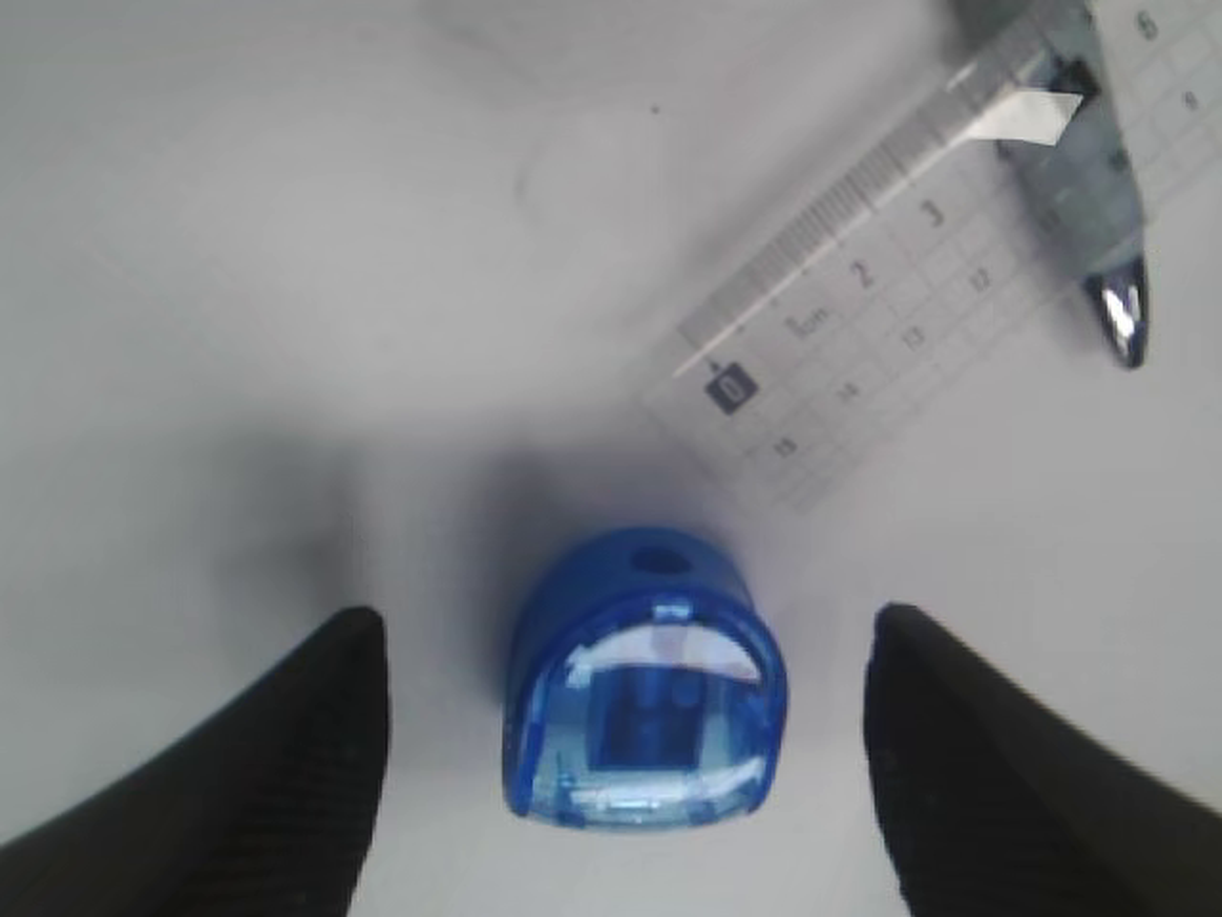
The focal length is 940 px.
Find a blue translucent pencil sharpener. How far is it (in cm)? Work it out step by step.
Position in the image: (646, 698)
Endpoints: (640, 830), (653, 530)
Size in pixels = √((653 − 640)² + (830 − 530)²) = 300 px
True size ≈ 4.0 cm
Depth = focal length × true size / size in pixels = 940 × 4.0 / 300 = 12.5 cm
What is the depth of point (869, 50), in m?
0.109
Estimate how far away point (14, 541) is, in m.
0.116
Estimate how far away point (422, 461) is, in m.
0.119
